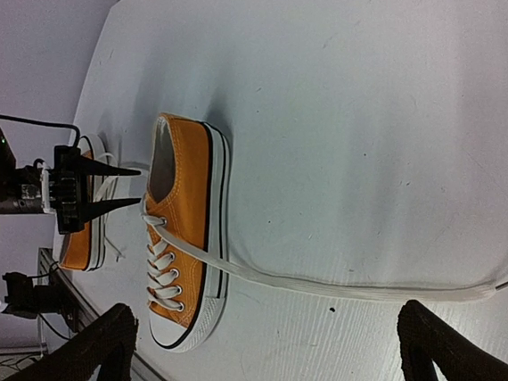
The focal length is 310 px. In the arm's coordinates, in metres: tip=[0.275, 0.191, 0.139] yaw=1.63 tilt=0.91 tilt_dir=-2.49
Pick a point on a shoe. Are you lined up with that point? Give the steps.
Shoe: pixel (185, 198)
Going straight down, the gripper lands at: (382, 275)
Offset right in the picture ≈ -0.163 m
Offset up in the picture ≈ 0.068 m
Picture right, in the arm's axes = (cos(yaw), sin(yaw)) = (cos(1.63), sin(1.63)) = (-0.059, 0.998)
Picture up, in the arm's axes = (-sin(yaw), cos(yaw)) = (-0.998, -0.059)
Move = offset right × picture right + offset up × picture up = -0.163 × (-0.059, 0.998) + 0.068 × (-0.998, -0.059) = (-0.058, -0.167) m
Target = tip + move = (0.275, 0.191) + (-0.058, -0.167) = (0.217, 0.024) m
Distance to move = √((-0.058)² + (-0.167)²) = 0.177 m
Lined up (within 0.02 m)? 0.177 ≥ 0.02, so no
